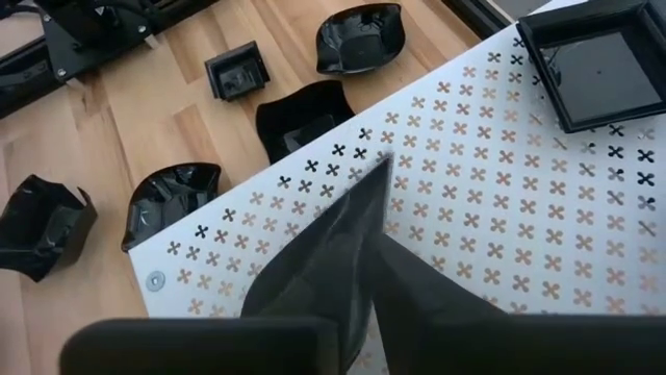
Query: Guess how far the small square black plate at (236, 71) is from the lens. (Unit: centimetres)
Result: That's 36.6 cm.
Query: In camera terms, does the TCP go up or down to point at the small square black plate at (236, 71)?
Result: Up, as the camera sees it.
Query: Estimate the left/right move needed to align the gripper with the small square black plate at (236, 71). (Unit: centimetres)
Result: Around 11.2 cm left.
